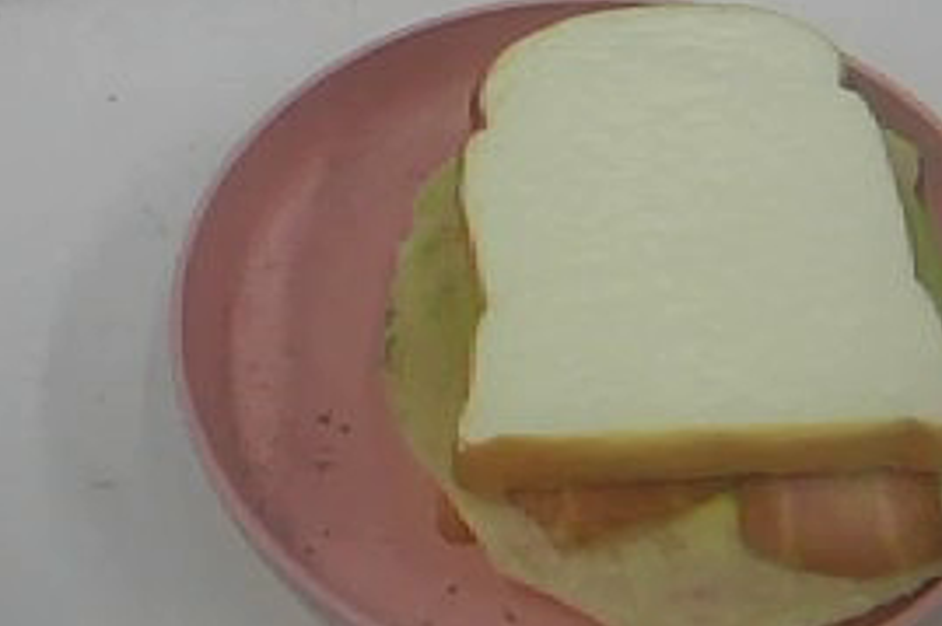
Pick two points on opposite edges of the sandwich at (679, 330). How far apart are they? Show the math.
True span: about 13.3 cm
Endpoints: (407, 436), (933, 232)
Span in pixels = sqrt((933 - 407)^2 + (436 - 232)^2) = 564 px
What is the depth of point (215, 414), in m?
0.41
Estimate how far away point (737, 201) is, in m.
0.40
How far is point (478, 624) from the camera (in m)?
0.39
